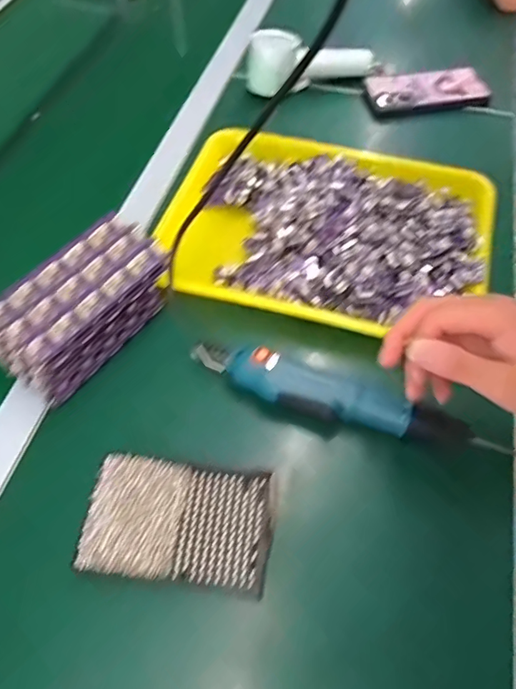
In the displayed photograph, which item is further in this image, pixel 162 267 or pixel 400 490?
pixel 400 490

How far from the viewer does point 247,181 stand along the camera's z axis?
1.818 feet

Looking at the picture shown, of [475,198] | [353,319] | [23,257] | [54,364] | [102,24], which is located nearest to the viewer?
[54,364]

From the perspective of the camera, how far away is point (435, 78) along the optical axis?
694mm

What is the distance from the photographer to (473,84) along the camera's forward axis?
676 mm

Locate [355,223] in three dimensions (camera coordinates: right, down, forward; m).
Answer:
(0.097, -0.120, 0.496)

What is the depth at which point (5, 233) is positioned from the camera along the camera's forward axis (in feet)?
3.311

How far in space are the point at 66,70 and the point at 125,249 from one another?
27.73 inches

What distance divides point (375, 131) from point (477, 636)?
617 millimetres

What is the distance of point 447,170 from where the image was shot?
54.6 centimetres

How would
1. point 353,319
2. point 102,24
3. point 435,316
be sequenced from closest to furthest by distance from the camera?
point 435,316 < point 353,319 < point 102,24

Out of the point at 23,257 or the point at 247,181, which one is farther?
the point at 23,257

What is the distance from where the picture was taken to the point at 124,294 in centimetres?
43.3

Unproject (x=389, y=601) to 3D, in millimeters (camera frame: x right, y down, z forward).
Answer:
(127, 249, 482)

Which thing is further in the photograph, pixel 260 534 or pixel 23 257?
pixel 23 257

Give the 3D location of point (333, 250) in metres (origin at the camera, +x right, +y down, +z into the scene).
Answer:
(0.076, -0.095, 0.501)

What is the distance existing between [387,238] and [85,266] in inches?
11.26

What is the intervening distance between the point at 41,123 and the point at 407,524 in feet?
3.191

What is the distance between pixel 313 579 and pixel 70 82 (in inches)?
37.45

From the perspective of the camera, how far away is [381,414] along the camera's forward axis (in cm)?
40.9

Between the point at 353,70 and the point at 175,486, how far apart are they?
0.617m

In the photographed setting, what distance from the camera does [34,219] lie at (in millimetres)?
1027

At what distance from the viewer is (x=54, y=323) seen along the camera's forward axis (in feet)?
1.322
